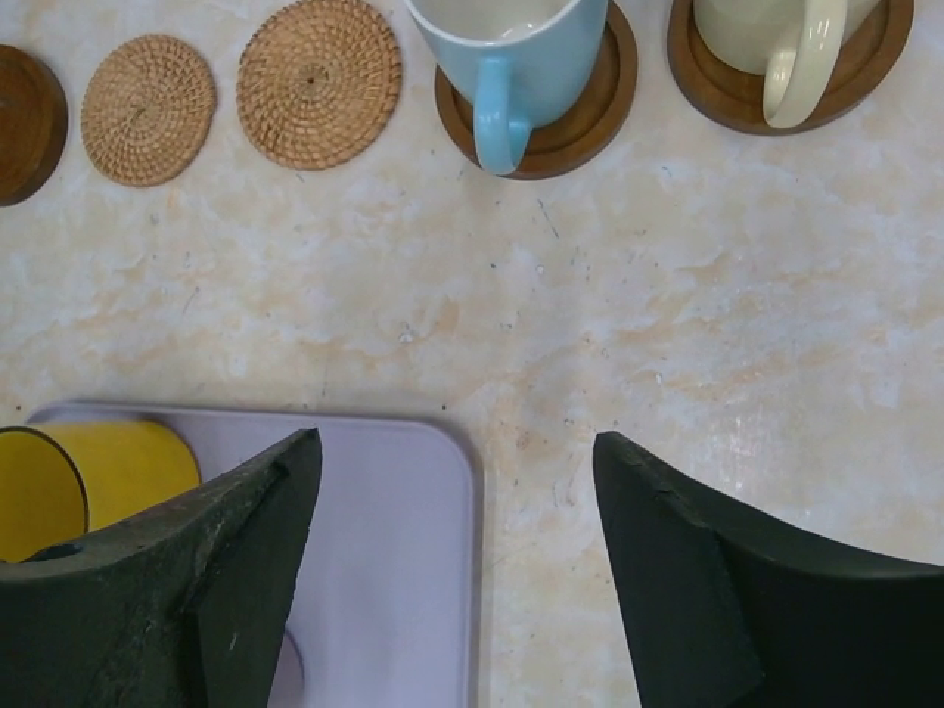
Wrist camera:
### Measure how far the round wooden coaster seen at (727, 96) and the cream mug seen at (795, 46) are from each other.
around 0.036 m

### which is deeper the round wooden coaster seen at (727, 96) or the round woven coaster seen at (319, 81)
the round woven coaster

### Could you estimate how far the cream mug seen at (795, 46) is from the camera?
around 0.252 m

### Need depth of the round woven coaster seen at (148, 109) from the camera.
around 0.367 m

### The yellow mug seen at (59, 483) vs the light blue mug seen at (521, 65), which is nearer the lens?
the light blue mug

